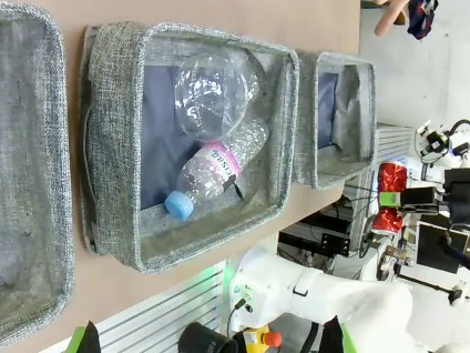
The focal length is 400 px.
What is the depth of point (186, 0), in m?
0.408
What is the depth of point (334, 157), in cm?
79.7
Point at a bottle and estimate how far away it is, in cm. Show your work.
Position in the image: (214, 167)
Endpoints: (199, 151), (233, 182)
Size in pixels = sqrt((233 - 199)^2 + (182 - 151)^2) = 46 px
True size: about 5.4 cm
Depth = focal length * true size / size in pixels = 400 * 5.4 / 46 = 47.0 cm
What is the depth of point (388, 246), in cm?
206.9
